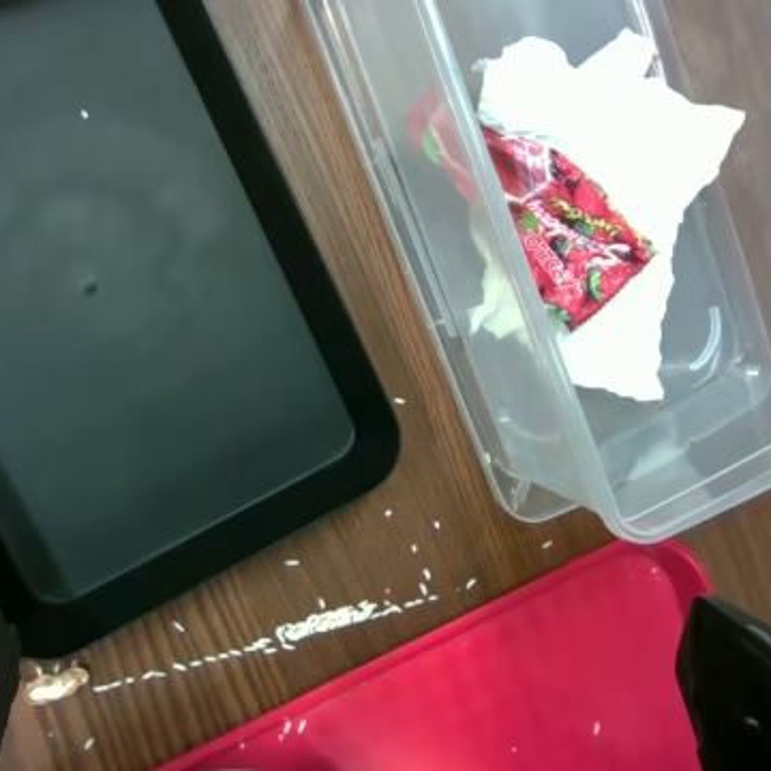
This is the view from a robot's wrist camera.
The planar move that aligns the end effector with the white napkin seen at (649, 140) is 0.148m to the right and 0.032m up.
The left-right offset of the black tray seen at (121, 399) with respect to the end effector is 0.103m to the left.
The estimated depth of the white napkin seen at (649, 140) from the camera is 0.338m.
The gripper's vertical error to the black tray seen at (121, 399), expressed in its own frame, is 0.072m down.
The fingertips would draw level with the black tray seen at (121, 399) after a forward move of 0.210m.
